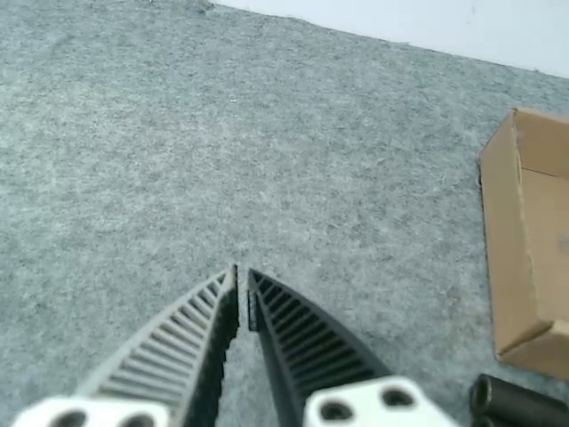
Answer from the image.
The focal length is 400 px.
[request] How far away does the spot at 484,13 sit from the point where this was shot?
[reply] Approx. 0.406 m.
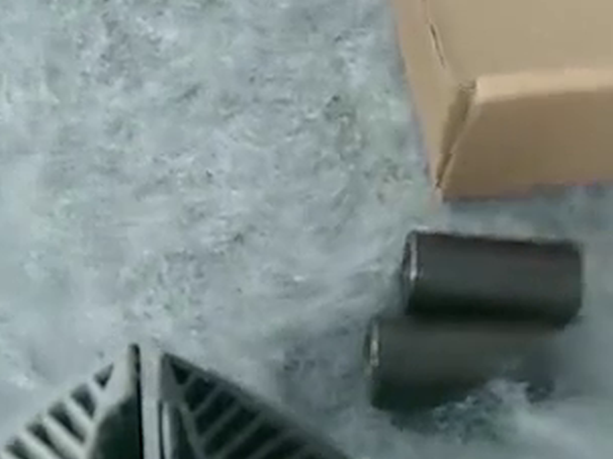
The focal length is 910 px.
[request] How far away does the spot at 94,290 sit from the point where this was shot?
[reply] Approx. 0.179 m.
